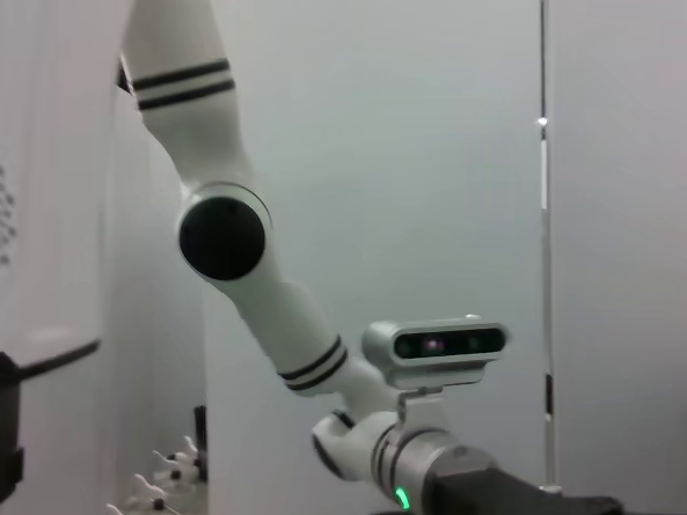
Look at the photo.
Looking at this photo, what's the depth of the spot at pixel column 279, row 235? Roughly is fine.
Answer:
75 centimeters.
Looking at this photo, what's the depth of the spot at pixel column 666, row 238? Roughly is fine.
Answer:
71 centimeters.
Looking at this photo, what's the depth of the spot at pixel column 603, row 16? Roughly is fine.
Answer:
70 centimeters.
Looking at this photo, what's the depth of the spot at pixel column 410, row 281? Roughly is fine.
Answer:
74 centimeters.
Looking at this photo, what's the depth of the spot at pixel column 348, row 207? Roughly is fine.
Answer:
74 centimeters.
